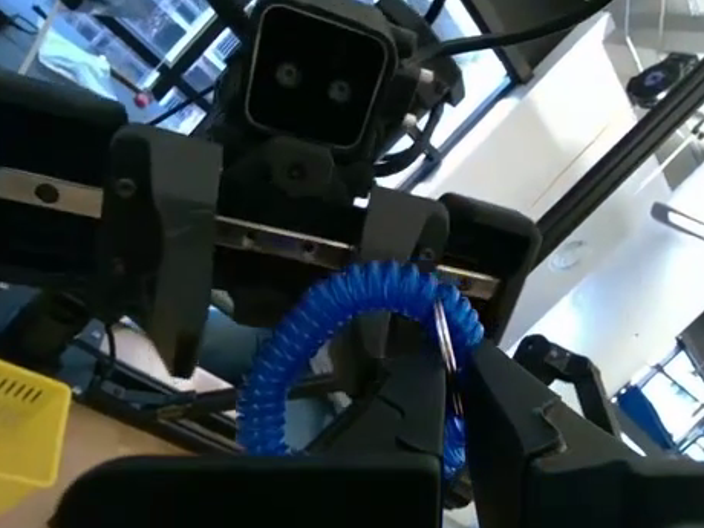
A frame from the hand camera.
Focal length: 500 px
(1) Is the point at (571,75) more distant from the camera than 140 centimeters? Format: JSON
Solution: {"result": true}
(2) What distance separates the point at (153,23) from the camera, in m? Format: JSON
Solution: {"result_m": 2.37}
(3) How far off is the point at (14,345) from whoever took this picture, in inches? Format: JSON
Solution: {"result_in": 20}
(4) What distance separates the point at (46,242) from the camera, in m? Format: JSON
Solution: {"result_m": 0.17}
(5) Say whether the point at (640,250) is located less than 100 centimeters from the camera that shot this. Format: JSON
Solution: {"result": false}
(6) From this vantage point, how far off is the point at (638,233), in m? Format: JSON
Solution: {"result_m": 2.92}
